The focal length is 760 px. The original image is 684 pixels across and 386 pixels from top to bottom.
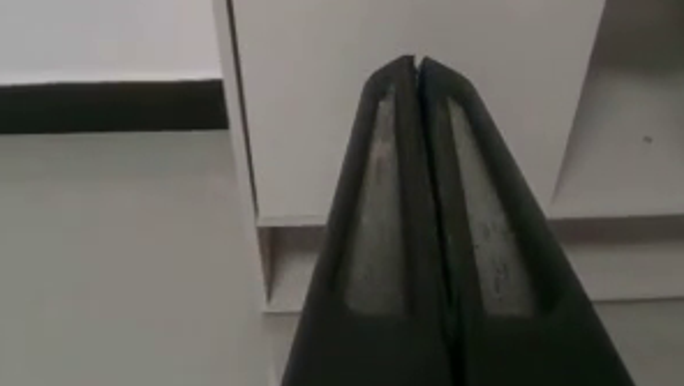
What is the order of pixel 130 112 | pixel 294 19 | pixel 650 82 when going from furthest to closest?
pixel 130 112 > pixel 650 82 > pixel 294 19

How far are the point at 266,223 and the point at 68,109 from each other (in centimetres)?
35.2

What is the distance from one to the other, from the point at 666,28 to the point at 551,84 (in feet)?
1.057

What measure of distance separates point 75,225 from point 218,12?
1.314ft

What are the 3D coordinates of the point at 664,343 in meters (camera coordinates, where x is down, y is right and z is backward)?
(0.128, 0.277, -0.658)

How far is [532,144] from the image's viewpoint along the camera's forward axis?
0.523 metres

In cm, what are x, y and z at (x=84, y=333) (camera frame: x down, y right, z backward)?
(12.0, -22.1, -66.7)

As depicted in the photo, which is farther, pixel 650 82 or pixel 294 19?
pixel 650 82

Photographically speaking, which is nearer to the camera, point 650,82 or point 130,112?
point 650,82

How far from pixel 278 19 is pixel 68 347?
379mm

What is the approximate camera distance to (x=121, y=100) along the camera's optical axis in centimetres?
79.2

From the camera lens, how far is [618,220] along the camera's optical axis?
71.4 cm

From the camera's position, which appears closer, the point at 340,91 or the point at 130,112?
the point at 340,91

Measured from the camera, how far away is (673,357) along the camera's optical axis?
650 millimetres

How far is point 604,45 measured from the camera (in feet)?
2.344

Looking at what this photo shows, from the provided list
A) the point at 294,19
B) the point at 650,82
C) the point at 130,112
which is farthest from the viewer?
the point at 130,112

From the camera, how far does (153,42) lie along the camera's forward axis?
2.445 feet

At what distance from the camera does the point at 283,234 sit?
2.353 ft

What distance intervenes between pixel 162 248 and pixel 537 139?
378 mm

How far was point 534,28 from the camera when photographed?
1.475ft

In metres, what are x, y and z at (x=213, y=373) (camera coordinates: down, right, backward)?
(0.147, -0.105, -0.642)

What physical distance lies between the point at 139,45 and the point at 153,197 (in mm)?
153

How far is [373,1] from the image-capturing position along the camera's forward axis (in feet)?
1.390
